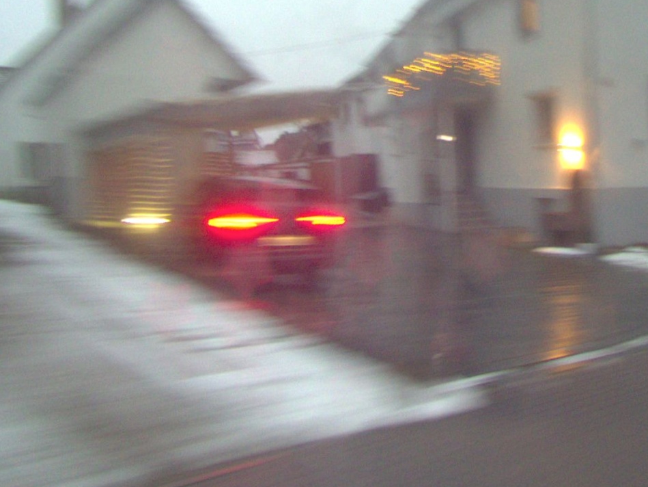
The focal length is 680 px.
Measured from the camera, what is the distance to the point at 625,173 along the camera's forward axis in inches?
496

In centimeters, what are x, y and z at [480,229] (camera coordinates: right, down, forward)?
(391, -33, 1659)

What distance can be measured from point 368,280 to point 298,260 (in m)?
1.33

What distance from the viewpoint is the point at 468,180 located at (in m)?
18.7

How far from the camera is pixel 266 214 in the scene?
30.8ft

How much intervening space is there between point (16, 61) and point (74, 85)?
8.54 m

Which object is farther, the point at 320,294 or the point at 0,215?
the point at 0,215

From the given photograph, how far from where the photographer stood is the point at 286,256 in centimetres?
948

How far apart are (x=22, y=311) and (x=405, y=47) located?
544 inches

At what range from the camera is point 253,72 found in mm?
13977

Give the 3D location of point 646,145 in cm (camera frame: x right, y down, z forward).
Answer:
(636, -183, 1268)

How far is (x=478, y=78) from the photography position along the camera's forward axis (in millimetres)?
16200

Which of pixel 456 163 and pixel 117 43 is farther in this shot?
pixel 456 163

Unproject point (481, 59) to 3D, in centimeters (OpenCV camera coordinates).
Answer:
(394, -439, 1633)

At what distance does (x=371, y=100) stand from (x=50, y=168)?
36.4 feet

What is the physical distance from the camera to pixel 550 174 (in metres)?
14.3

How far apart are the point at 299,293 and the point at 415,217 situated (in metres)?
10.3

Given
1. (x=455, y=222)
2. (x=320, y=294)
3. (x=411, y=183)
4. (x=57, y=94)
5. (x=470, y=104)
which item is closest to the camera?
(x=320, y=294)

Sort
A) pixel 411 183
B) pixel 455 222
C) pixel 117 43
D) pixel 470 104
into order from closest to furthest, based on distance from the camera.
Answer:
pixel 117 43 → pixel 455 222 → pixel 470 104 → pixel 411 183

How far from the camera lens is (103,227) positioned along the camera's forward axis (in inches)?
442

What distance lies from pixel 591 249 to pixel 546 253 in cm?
90

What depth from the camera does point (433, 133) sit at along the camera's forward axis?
1857 centimetres

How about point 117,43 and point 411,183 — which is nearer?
point 117,43
